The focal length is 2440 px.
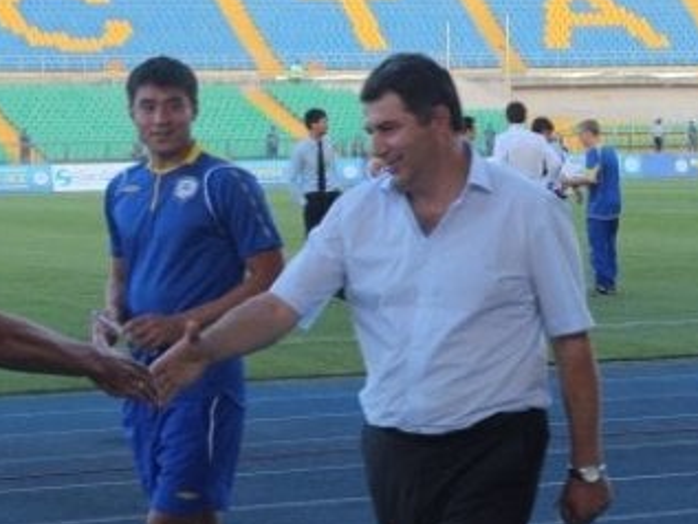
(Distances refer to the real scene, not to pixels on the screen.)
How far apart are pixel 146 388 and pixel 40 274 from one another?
20.7m

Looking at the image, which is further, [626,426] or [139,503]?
[626,426]

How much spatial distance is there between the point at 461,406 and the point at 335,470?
6.37 meters

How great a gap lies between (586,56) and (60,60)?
15343 mm

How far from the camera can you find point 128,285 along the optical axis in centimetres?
708

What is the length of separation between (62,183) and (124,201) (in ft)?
154

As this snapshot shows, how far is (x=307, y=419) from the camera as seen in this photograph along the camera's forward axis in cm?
1413

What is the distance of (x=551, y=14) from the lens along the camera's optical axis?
240 ft

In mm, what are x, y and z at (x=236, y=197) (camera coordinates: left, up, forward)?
(319, 185, 6922)

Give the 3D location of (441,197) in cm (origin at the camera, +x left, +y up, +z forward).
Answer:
(-21, 15, 560)

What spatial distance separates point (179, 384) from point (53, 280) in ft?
64.2

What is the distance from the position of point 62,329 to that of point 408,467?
49.0 ft

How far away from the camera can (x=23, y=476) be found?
39.0 ft

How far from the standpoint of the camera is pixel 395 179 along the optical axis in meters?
5.61

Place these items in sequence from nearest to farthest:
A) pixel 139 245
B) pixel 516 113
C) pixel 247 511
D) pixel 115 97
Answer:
1. pixel 139 245
2. pixel 247 511
3. pixel 516 113
4. pixel 115 97

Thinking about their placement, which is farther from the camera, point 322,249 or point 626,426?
point 626,426

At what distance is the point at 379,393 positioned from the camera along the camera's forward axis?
18.6 feet

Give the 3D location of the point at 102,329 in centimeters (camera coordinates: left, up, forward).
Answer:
(70, -19, 689)

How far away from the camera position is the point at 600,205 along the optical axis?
895 inches

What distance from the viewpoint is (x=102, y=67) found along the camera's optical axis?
67.2 metres

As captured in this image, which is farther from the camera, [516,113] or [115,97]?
[115,97]

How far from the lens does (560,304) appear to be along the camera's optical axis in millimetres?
5588

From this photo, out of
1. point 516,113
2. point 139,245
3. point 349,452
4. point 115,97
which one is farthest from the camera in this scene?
point 115,97
